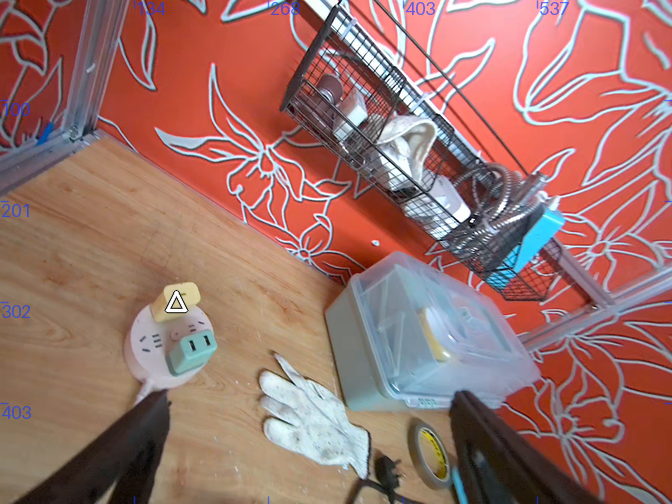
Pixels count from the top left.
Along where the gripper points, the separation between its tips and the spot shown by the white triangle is 20.8 centimeters.
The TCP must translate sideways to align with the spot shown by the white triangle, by 15.1 centimeters left.
